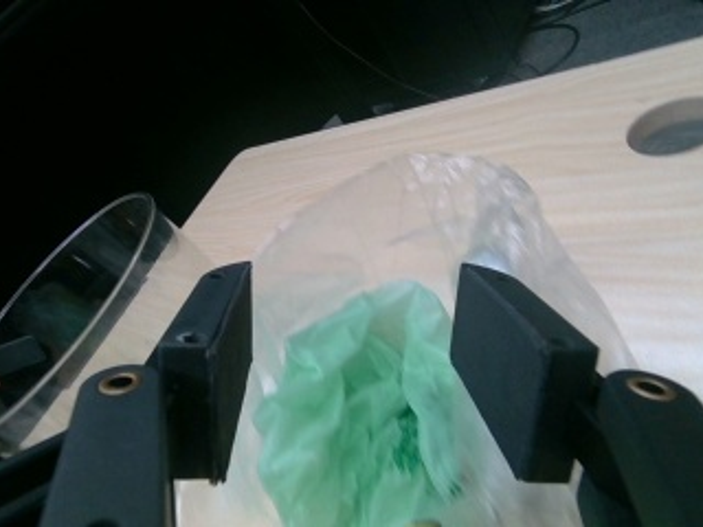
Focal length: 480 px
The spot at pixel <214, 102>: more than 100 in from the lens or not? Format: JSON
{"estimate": false}
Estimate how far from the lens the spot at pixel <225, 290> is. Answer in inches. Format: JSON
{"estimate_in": 3.5}
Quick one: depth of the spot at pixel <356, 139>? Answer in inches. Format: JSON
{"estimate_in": 20.4}
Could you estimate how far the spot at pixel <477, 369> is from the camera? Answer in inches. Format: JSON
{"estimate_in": 3.9}
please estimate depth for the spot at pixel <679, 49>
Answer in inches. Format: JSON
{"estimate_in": 13.3}
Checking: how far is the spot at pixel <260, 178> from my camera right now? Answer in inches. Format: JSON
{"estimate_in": 23.6}
